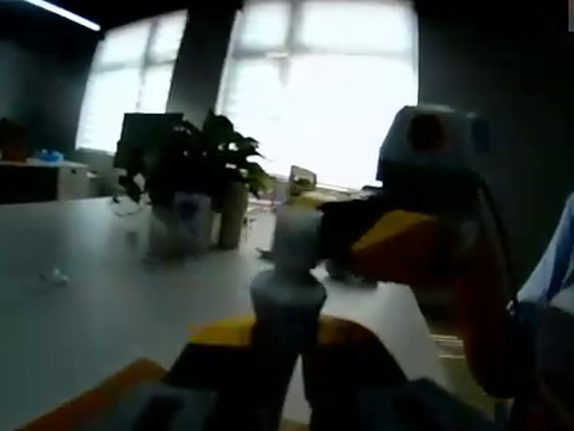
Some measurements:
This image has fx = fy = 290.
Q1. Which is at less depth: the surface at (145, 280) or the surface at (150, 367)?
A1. surface at (150, 367)

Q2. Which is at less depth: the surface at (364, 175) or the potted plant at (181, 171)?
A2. potted plant at (181, 171)

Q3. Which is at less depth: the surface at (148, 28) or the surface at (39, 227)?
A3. surface at (39, 227)

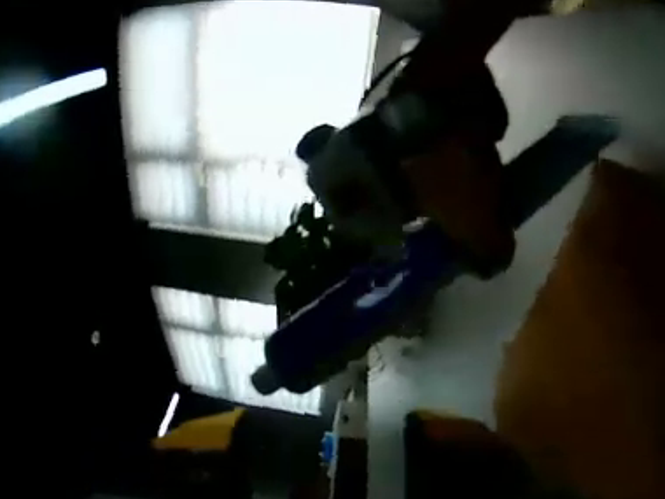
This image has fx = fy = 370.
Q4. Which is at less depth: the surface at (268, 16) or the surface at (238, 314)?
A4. surface at (268, 16)

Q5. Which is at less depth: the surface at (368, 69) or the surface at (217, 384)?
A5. surface at (368, 69)

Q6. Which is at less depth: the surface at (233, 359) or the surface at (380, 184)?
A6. surface at (380, 184)

